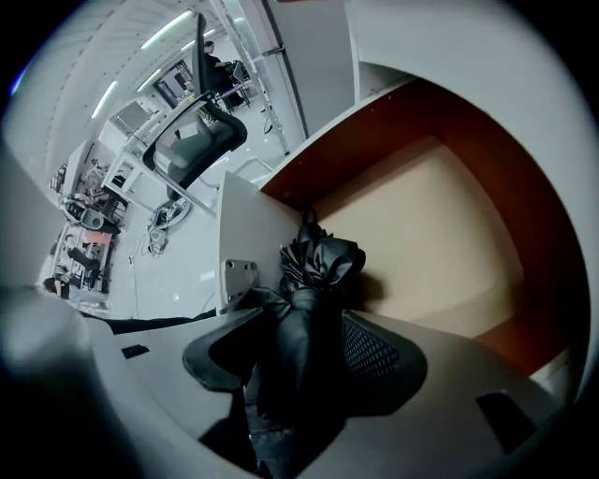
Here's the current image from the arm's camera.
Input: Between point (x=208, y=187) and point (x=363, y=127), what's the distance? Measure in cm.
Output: About 135.6 cm.
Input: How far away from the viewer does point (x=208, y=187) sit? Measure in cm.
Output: Point (x=208, y=187) sits about 109.3 cm away.
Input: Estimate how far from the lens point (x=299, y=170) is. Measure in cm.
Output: Its depth is about 19.3 cm.
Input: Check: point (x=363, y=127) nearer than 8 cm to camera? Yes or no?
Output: no
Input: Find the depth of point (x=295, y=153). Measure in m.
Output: Maybe 0.172 m.
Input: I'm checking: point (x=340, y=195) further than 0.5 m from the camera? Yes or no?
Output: no
